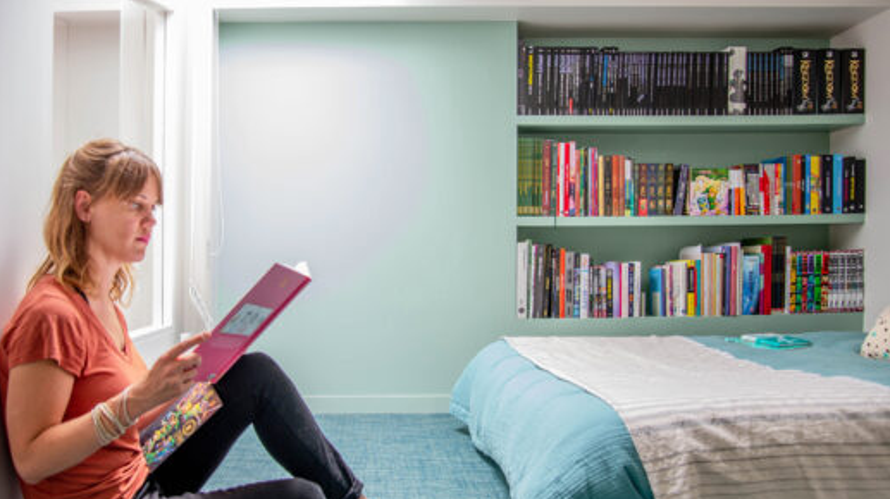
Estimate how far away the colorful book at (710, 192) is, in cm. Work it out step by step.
Opposite edges: (708, 169), (708, 216)
True size ≈ 22.9 cm
Size in pixels = 216 - 169 = 47 px
Focal length ≈ 640 px
Depth = focal length * true size / size in pixels = 640 * 22.9 / 47 = 311.8 cm
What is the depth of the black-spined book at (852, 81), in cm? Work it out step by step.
Opposite edges: (852, 48), (854, 113)
True size ≈ 31.3 cm
Size in pixels = sqrt((854 - 852)^2 + (113 - 48)^2) = 65 px
Depth = focal length * true size / size in pixels = 640 * 31.3 / 65 = 308.2 cm
